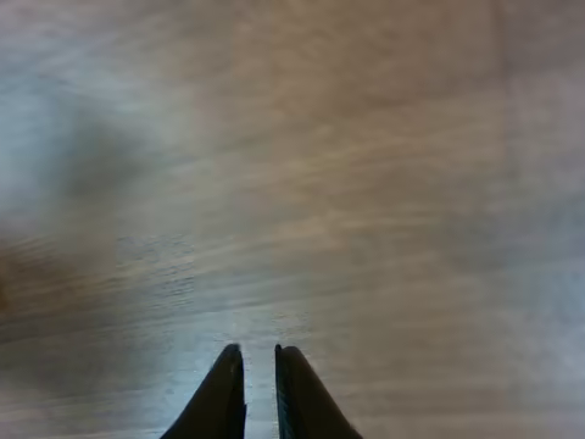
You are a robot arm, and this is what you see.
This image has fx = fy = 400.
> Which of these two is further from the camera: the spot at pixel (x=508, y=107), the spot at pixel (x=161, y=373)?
the spot at pixel (x=161, y=373)
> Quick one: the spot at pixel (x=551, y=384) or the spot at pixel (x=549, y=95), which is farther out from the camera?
the spot at pixel (x=551, y=384)
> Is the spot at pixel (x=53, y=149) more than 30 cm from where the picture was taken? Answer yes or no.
no
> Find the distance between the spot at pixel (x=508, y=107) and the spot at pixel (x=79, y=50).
17.7 cm
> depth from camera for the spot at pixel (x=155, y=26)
15.9 cm
